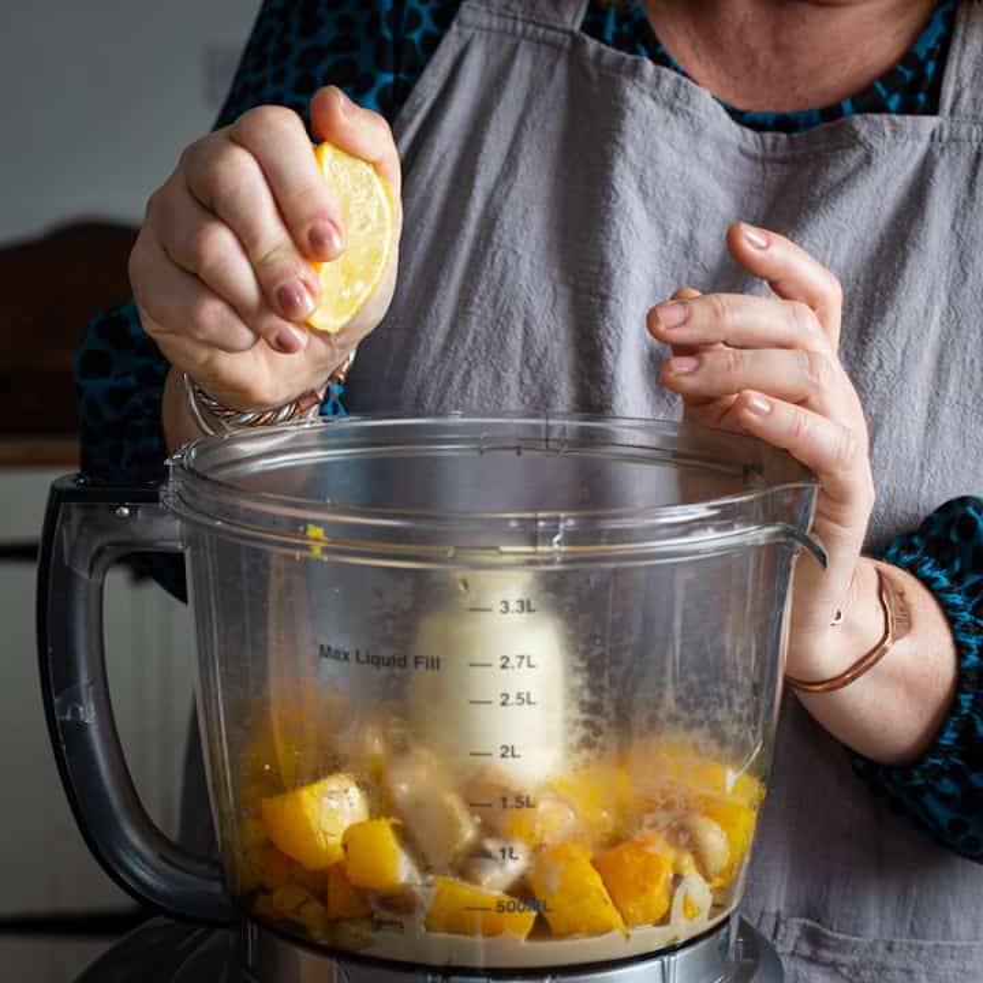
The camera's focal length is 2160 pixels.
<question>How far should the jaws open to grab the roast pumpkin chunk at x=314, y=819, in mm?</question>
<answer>32 millimetres</answer>
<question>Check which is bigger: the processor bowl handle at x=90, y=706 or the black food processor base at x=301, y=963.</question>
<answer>the black food processor base</answer>
